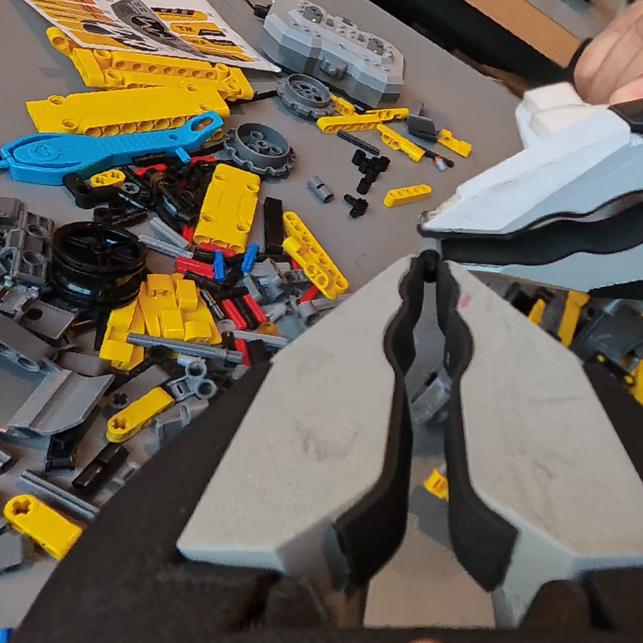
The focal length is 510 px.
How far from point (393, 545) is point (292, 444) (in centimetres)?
2.1

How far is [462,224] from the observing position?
0.15 meters

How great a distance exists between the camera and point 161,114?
0.947ft

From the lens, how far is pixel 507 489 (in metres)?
0.07

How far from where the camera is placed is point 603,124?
0.13 meters

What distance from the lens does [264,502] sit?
0.07m

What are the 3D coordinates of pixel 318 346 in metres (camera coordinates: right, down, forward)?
(0.001, 0.005, 0.101)

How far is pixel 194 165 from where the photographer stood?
288mm

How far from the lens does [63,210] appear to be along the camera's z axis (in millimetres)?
253

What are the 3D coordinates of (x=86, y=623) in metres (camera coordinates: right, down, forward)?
(-0.025, 0.034, 0.065)

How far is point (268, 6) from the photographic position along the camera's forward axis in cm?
41.2

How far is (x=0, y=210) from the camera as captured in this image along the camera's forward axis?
23.8 cm

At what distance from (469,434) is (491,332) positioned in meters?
0.03

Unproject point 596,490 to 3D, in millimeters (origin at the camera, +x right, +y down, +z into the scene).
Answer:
(39, 24, 66)

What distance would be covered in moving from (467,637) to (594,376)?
0.172 feet
